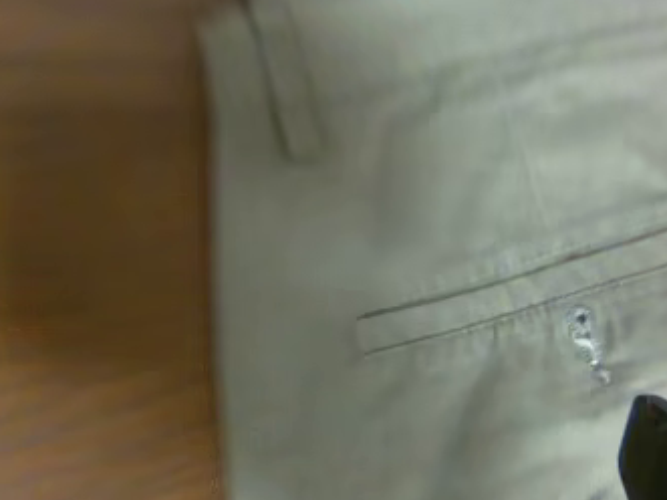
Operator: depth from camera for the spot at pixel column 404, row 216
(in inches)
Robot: 8.5 in
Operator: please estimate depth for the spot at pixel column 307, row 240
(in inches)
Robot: 8.2 in
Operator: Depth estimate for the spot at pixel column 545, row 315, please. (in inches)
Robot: 8.0 in
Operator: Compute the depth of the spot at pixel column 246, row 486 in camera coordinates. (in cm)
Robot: 19.2 cm
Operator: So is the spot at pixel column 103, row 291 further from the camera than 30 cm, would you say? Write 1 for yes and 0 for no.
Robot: 0
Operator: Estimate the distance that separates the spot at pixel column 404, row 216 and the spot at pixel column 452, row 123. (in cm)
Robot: 3.5 cm
